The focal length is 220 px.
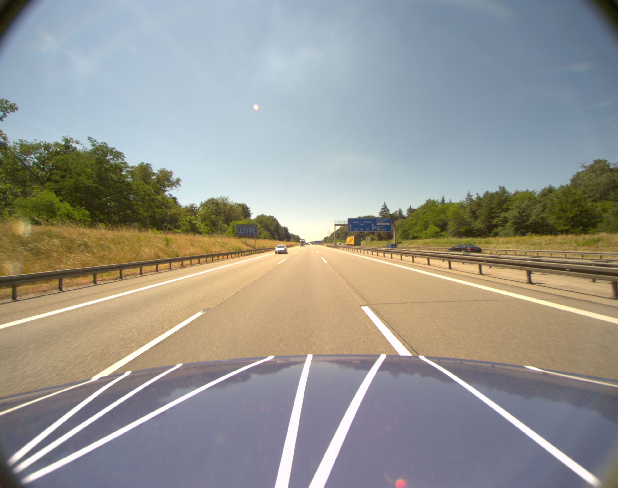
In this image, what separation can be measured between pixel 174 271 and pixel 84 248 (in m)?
4.80

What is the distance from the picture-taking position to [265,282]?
949cm

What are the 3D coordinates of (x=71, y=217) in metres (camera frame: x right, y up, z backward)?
(-23.76, 2.87, -21.57)

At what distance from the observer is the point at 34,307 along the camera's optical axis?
261 inches

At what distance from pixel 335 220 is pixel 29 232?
6508 cm

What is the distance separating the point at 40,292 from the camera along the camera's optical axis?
27.0ft

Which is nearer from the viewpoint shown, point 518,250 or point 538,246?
point 538,246

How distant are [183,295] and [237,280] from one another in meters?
2.86

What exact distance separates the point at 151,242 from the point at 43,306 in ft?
45.1

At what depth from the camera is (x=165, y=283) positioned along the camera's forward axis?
10.2 meters

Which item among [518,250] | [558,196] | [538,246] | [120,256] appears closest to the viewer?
[538,246]

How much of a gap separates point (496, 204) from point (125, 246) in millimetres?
68742

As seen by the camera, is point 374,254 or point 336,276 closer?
point 336,276

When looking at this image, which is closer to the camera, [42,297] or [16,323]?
[16,323]

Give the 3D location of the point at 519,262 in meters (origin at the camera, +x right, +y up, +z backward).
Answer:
(2.50, -0.19, -2.58)

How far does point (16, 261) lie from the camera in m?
9.49

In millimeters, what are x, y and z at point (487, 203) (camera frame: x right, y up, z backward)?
(42803, 10393, -52267)

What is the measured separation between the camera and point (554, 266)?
222 cm

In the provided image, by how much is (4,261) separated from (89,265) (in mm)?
2647

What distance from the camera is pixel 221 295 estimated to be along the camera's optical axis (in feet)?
24.2

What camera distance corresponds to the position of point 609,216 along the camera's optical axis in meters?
31.2

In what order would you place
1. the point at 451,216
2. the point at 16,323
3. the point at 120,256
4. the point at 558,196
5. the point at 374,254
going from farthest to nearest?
the point at 451,216, the point at 558,196, the point at 374,254, the point at 120,256, the point at 16,323

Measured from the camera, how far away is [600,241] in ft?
6.40
